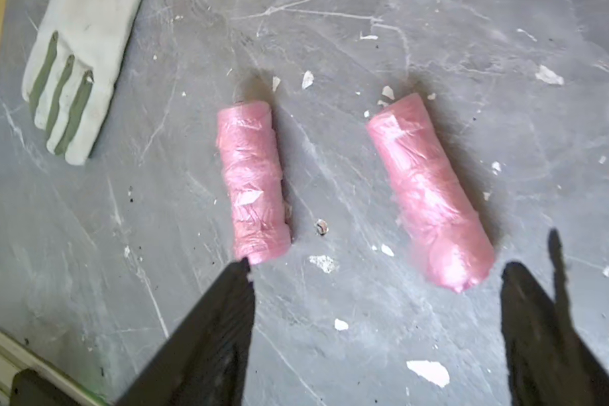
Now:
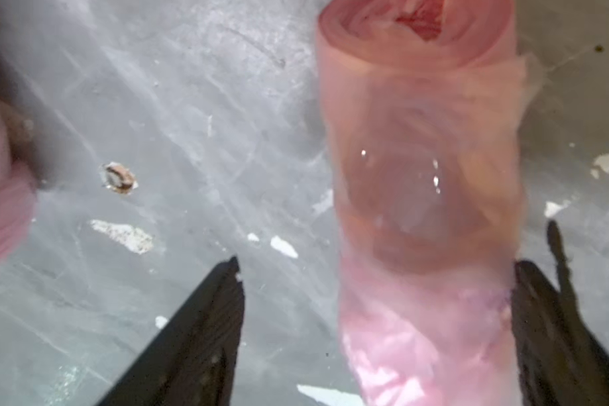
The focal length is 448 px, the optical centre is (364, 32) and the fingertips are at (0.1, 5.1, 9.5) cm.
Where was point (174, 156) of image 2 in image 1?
[342, 209]
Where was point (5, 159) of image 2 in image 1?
[284, 214]
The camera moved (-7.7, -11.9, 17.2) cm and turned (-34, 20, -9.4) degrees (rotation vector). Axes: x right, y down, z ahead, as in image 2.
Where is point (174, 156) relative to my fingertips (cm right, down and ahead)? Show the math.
Match in image 1: (342, 209)
Lens distortion: small, but non-square pixels can throw off triangulation
Depth by eye ≈ 12.7 cm
Right of the camera ≈ -5.4 cm
Down from the camera ≈ 3.3 cm
From the fingertips = (right, down, depth) - fingertips = (-5.4, 3.3, 12.7) - (0.1, 5.1, 9.5) = (-5.5, -1.8, 3.2) cm
Between the fingers? no
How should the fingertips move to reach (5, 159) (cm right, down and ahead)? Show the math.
Match in image 1: (284, 214)
Lens distortion: small, but non-square pixels can throw off triangulation
Depth by eye ≈ 11.8 cm
Right of the camera ≈ -9.5 cm
Down from the camera ≈ 3.1 cm
From the fingertips = (right, down, depth) - fingertips = (-9.5, 3.1, 11.8) - (0.1, 5.1, 9.5) = (-9.6, -2.0, 2.3) cm
Between the fingers? no
